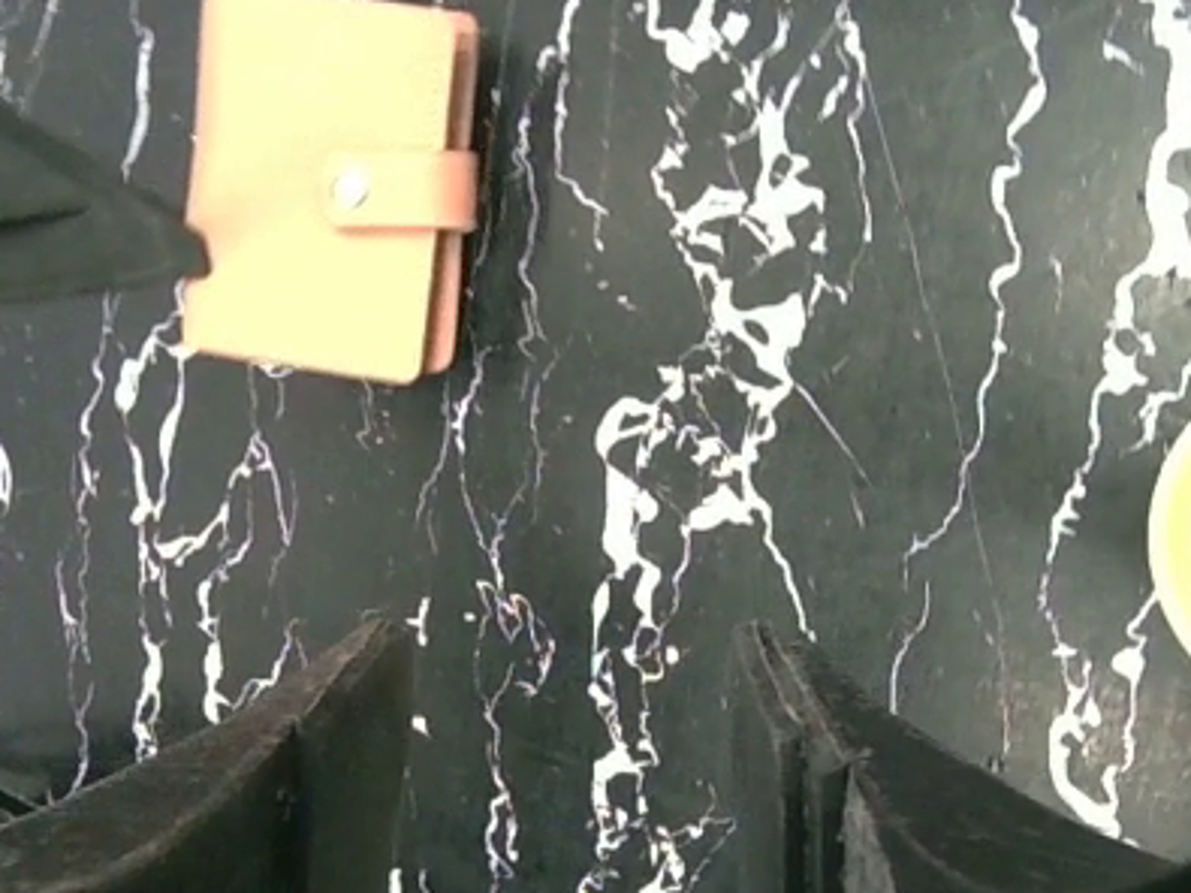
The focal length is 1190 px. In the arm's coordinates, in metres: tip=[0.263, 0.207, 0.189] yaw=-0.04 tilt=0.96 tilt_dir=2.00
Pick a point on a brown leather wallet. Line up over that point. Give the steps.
Brown leather wallet: pixel (333, 188)
Spot straight below the gripper: (955, 540)
Error right in the picture ≈ -0.163 m
Error up in the picture ≈ 0.095 m
Picture right, in the arm's axes = (cos(yaw), sin(yaw)) = (cos(-0.04), sin(-0.04)) = (0.999, -0.040)
Picture up, in the arm's axes = (-sin(yaw), cos(yaw)) = (0.040, 0.999)
Move = error right × picture right + error up × picture up = -0.163 × (0.999, -0.040) + 0.095 × (0.040, 0.999) = (-0.159, 0.101) m
Goal = tip + move = (0.263, 0.207) + (-0.159, 0.101) = (0.104, 0.308) m
Distance to move = √((-0.159)² + 0.101²) = 0.188 m
Lined up before moving (within 0.02 m)? 0.188 ≥ 0.02, so no
